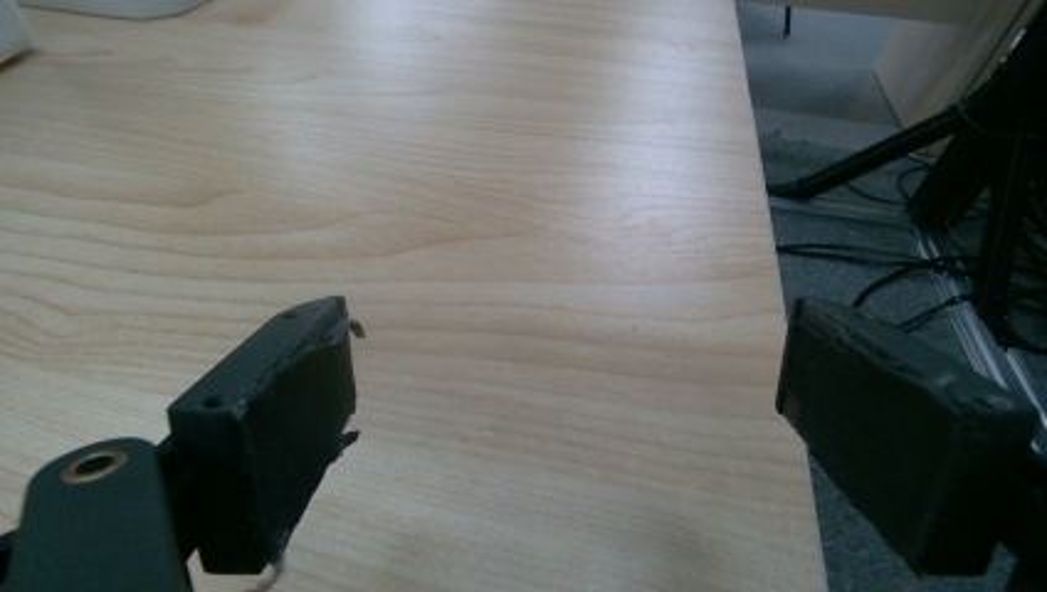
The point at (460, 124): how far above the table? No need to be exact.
Around 0 centimetres.

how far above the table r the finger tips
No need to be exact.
Around 4 centimetres.

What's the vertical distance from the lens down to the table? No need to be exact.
Around 12 centimetres.

